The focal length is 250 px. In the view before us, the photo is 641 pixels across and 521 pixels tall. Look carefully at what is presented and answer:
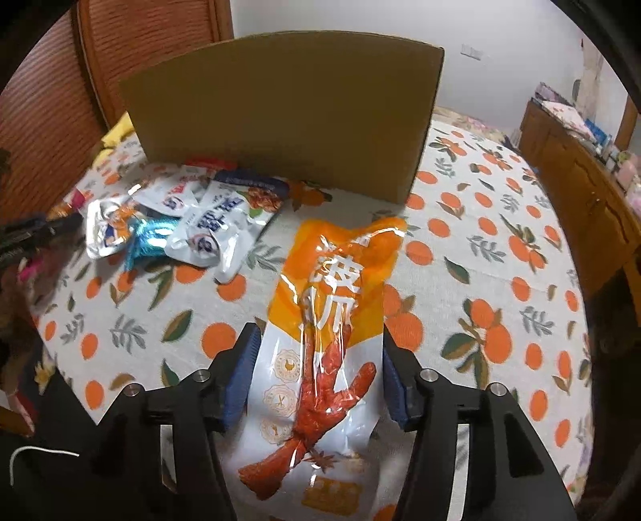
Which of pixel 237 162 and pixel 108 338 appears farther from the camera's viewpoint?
pixel 237 162

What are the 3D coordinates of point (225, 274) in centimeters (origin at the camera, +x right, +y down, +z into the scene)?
(-5.4, 0.5, 14.4)

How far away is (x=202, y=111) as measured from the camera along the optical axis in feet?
0.534

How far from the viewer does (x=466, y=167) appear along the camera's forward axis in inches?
8.79

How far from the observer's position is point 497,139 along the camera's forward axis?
2.896 feet

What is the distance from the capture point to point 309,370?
0.318 ft

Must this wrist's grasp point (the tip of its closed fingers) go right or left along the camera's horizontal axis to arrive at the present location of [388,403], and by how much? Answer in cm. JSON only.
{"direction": "right", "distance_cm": 2.8}

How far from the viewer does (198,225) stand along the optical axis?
0.149m

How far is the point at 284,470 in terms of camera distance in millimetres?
72

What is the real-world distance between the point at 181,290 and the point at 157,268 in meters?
0.033

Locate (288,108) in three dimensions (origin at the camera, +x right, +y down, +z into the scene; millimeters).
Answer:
(-18, -108, 144)

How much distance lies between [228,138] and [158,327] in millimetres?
160

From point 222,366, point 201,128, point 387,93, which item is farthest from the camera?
point 201,128

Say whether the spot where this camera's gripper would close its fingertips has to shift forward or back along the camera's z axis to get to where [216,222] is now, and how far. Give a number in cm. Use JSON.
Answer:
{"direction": "forward", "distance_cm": 2.1}

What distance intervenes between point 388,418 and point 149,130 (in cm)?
32.6

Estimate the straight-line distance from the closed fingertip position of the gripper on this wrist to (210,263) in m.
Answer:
0.081

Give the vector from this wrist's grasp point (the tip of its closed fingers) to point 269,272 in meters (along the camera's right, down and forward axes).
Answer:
(-0.028, -0.032, 0.020)

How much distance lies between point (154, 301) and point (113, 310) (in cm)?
4.0

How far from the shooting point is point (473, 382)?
0.345 ft

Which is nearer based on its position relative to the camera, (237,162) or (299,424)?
(299,424)

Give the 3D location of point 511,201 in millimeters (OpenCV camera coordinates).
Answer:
(209, -68, 192)

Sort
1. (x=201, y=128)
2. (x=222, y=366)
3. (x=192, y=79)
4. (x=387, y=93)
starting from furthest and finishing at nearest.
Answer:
1. (x=201, y=128)
2. (x=192, y=79)
3. (x=387, y=93)
4. (x=222, y=366)

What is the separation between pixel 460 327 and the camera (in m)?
0.125

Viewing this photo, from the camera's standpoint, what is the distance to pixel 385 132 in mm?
136

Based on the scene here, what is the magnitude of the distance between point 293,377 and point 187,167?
0.219 meters

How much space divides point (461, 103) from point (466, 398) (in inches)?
89.06
